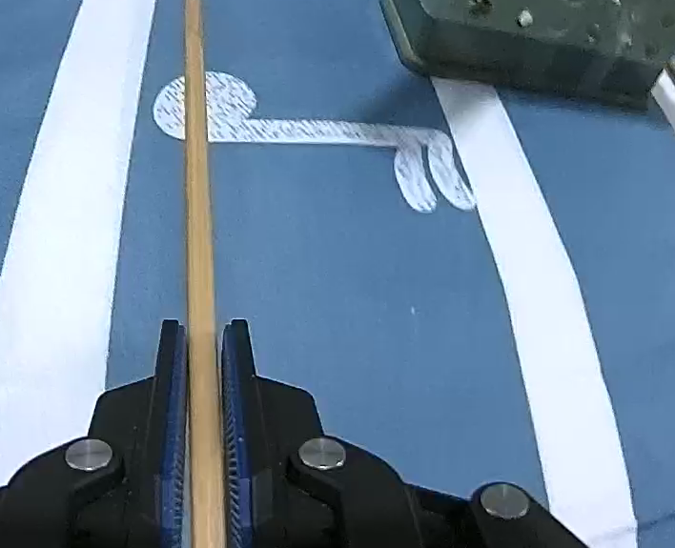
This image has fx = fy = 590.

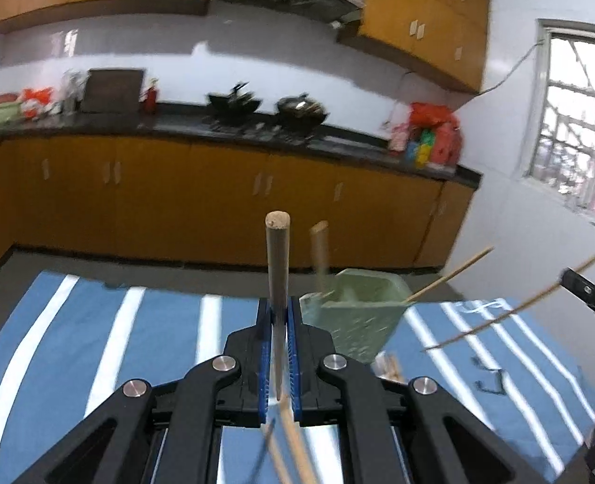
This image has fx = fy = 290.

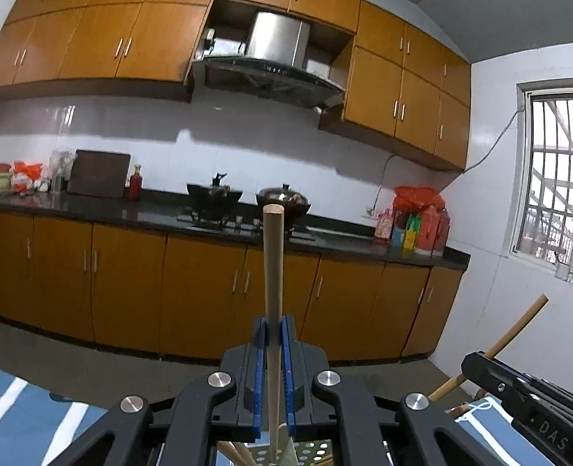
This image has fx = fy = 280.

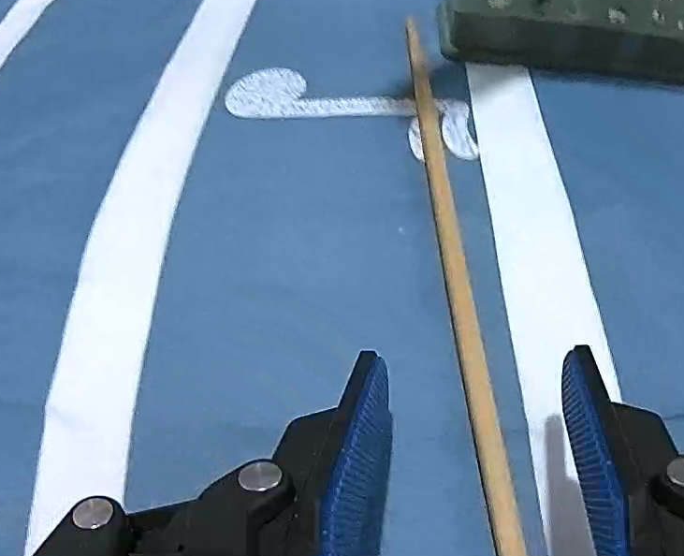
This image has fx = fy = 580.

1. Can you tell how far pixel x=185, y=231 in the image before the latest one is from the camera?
About 1.233 m.
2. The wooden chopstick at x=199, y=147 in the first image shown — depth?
About 0.151 m.
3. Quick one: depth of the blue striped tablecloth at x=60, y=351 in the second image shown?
About 0.269 m.
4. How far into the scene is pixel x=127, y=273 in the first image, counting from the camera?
About 0.136 m.
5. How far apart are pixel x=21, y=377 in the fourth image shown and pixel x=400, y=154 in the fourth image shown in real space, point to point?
About 0.146 m.
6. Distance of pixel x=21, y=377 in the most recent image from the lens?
About 0.150 m.
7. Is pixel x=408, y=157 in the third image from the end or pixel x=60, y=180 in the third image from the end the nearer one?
Pixel x=60, y=180 in the third image from the end.
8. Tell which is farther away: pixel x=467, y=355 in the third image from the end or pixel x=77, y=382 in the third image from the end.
Pixel x=467, y=355 in the third image from the end.
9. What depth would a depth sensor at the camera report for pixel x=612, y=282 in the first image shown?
About 0.176 m.
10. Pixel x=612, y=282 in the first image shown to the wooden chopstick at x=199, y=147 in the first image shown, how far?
About 0.134 m.
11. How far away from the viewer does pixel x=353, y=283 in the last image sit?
About 0.168 m.
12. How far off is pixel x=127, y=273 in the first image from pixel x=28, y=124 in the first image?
About 0.061 m.
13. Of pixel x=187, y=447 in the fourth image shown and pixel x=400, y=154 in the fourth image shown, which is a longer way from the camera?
Pixel x=400, y=154 in the fourth image shown.
